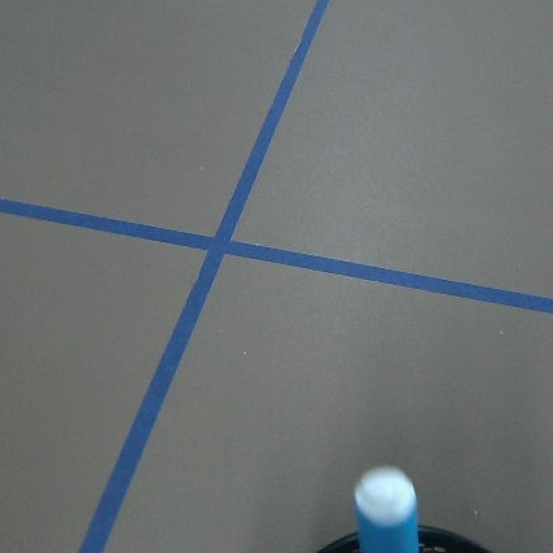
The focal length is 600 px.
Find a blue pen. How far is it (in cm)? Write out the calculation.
Position in the image: (385, 494)
Edges: (357, 522), (418, 520)
Span in pixels = sqrt((418 - 357)^2 + (522 - 520)^2) = 61 px
Actual span ≈ 1.6 cm
Distance from the camera = focal length * actual span / span in pixels = 600 * 1.6 / 61 = 15.7 cm
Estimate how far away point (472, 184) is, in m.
0.40
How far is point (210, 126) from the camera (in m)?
0.42
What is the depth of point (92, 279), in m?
0.34
